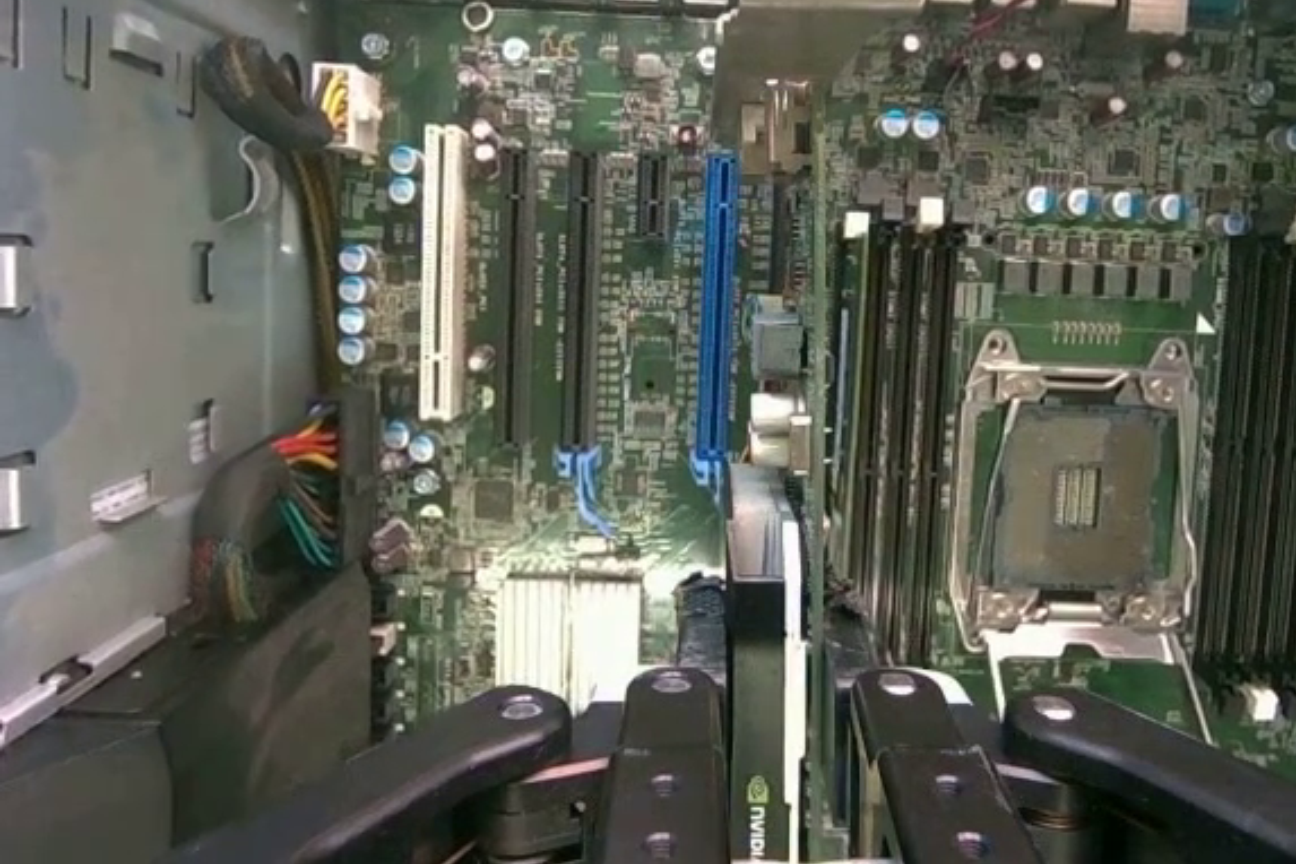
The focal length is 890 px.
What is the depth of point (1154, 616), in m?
0.281
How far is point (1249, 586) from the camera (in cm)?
28.2
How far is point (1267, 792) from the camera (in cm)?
8.3
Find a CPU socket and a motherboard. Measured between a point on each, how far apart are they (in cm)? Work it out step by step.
CPU socket: at (1075, 496), depth ≈ 28.0 cm
Motherboard: at (636, 372), depth ≈ 27.5 cm
Gap in the image plane ≈ 14.3 cm
Depth gap = 28.0 - 27.5 = 0.5 cm
Straight-line distance = √(gap in the image plane² + depth gap²) = √(14.3² + 0.5²) = 14.3 cm
